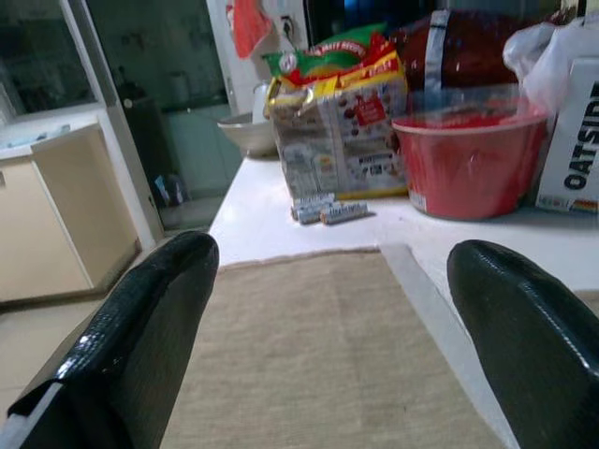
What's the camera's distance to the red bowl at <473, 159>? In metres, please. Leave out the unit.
0.30
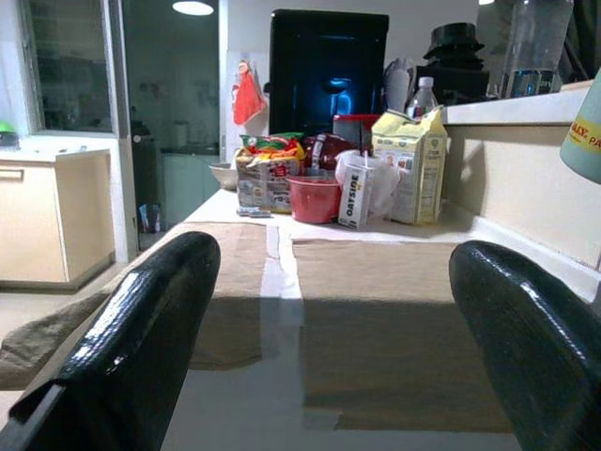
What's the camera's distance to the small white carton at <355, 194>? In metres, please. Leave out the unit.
0.72
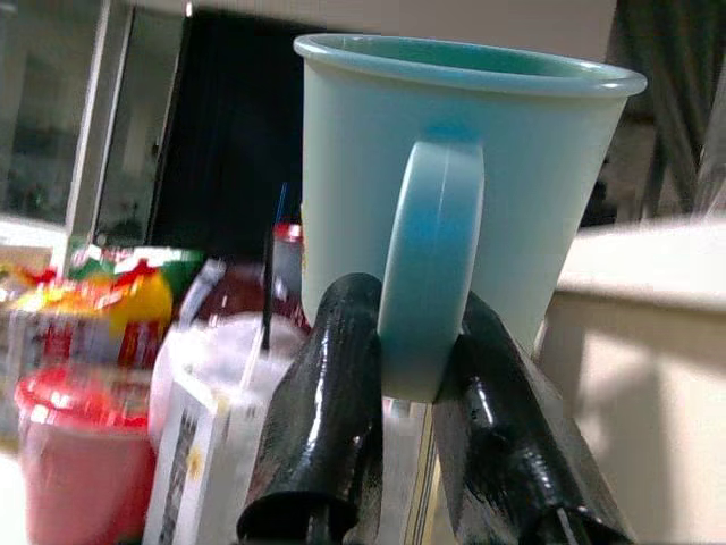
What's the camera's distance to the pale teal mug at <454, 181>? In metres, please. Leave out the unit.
0.07
